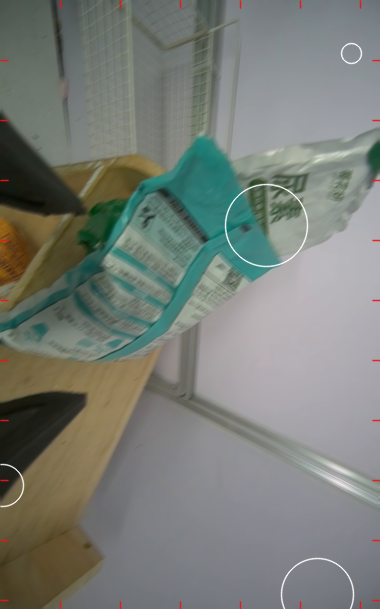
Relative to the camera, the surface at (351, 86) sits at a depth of 10.7 inches.
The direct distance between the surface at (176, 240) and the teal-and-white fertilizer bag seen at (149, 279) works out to 1.3 inches.
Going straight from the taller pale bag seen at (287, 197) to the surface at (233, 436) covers 19.2 inches.
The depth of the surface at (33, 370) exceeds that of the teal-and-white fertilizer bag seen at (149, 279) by 1.8 inches.
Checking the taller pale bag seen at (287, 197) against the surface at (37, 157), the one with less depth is the surface at (37, 157).
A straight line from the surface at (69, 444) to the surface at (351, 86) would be 21.1 inches long.
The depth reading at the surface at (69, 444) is 9.2 inches.
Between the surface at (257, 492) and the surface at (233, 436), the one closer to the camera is the surface at (257, 492).
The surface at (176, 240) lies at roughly 5.8 inches from the camera.
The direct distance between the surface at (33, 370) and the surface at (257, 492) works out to 15.9 inches.
